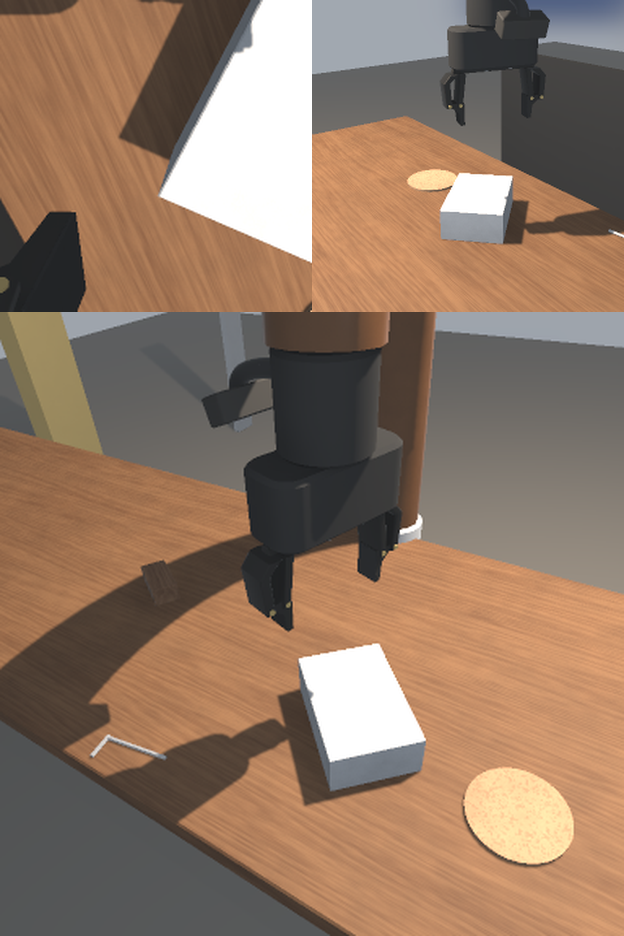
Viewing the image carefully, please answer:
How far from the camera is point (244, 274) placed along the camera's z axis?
36.6 cm

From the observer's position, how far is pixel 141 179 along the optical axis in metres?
0.348

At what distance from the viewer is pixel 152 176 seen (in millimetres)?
346

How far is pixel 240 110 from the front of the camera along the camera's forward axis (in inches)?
10.56

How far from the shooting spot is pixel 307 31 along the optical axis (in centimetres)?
24.7
